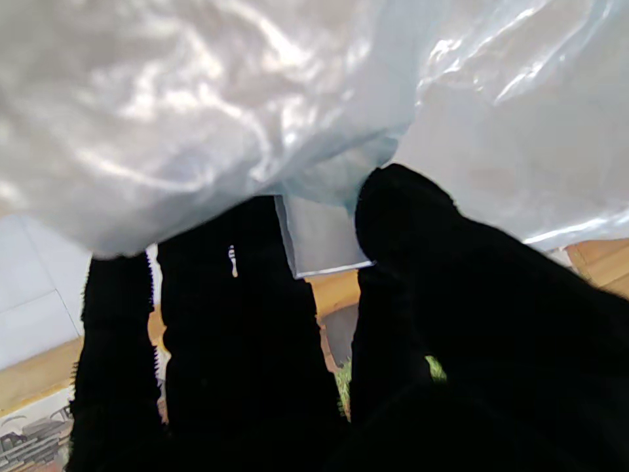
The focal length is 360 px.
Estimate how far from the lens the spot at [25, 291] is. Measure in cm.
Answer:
Roughly 31.5 cm.
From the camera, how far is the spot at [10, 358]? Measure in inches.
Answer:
Approximately 12.1 in.
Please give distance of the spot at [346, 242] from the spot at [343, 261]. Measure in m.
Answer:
About 0.006 m.
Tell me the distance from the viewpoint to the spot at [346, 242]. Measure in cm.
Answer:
Roughly 11.6 cm.
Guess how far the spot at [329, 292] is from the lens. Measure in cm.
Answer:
38.5 cm, roughly.
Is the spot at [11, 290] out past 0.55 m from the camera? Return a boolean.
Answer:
False
